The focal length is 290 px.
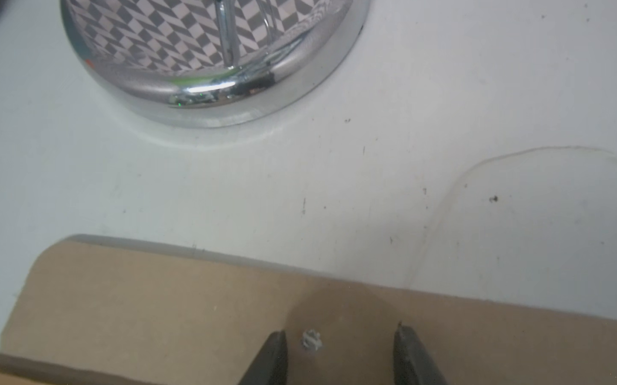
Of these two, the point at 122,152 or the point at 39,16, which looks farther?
the point at 39,16

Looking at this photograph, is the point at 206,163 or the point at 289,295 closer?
the point at 289,295

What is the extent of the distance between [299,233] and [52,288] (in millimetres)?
105

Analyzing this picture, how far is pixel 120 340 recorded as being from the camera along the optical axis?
0.115 meters

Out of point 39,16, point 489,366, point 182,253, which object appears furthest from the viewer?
point 39,16

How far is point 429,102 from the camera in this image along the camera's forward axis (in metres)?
0.128

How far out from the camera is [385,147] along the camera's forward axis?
0.409ft

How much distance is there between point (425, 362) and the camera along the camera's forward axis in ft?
0.256

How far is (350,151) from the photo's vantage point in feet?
0.414

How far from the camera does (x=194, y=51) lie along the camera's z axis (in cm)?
12.8

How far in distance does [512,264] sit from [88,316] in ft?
0.546

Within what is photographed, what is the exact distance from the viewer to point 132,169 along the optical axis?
0.446 ft

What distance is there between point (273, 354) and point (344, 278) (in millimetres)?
40

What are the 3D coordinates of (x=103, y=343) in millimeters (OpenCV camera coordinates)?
(-79, 54, 115)

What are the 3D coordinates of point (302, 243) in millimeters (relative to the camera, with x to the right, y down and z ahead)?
(-2, 19, 118)

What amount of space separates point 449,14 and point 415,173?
0.082 meters

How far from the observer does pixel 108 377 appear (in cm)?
11.2

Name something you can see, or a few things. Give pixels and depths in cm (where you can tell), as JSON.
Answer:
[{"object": "tiny pale rivet", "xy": [311, 340], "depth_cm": 10.7}, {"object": "thin pale string", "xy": [556, 149]}]
